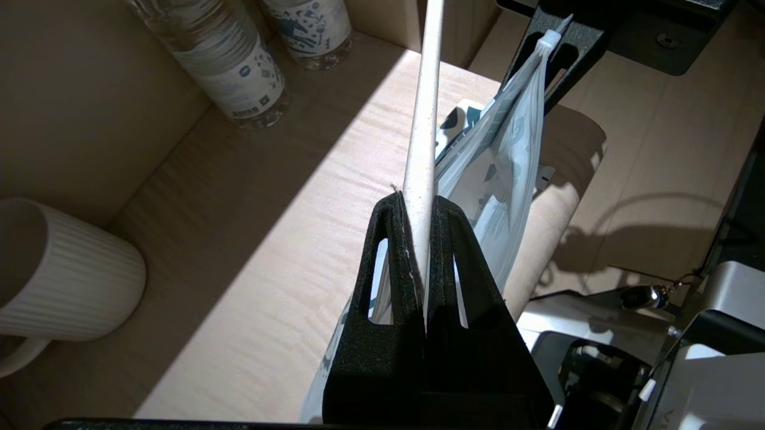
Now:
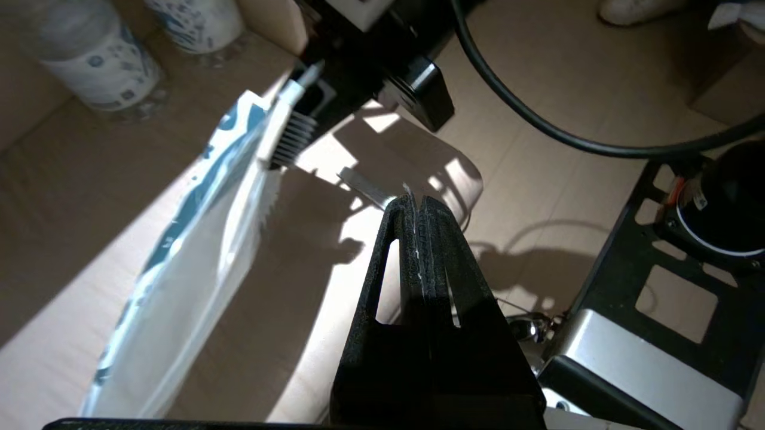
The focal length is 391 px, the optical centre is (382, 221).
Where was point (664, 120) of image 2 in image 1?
[734, 77]
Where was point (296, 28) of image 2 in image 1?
[407, 19]
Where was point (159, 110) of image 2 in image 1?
[284, 114]
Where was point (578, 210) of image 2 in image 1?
[651, 181]
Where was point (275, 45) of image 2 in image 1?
[382, 40]
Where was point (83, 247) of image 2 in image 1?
[243, 243]
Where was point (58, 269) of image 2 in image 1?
[225, 264]
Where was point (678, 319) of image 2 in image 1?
out of view
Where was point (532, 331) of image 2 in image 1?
[653, 296]
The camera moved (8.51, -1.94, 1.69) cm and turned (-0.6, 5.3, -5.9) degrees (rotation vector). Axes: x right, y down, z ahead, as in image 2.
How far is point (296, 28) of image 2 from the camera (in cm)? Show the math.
Match in image 1: (407, 19)
Lens distortion: small
Corrected for the turn = (407, 19) rotated by (0.6, -5.3, 5.9) degrees = (392, 16)
Parallax in x = 392 - 296 = 96 px
Pixels from centre = 392 - 382 = 10 px
Depth = (focal length * move right - pixels from centre * move ahead) / parallax = (391 * 8.51 - 10 * 1.69) / 96 = (3327.41 - 16.9) / 96 = 3310.51 / 96 = 34.5 cm
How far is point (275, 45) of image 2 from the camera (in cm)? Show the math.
Match in image 1: (382, 40)
Lens distortion: small
Corrected for the turn = (382, 40) rotated by (0.6, -5.3, 5.9) degrees = (365, 34)
Parallax in x = 365 - 275 = 90 px
Pixels from centre = 365 - 382 = -17 px
Depth = (focal length * move right - pixels from centre * move ahead) / parallax = (391 * 8.51 - (-17) * 1.69) / 90 = (3327.41 - (-28.73)) / 90 = 3356.14 / 90 = 37.3 cm
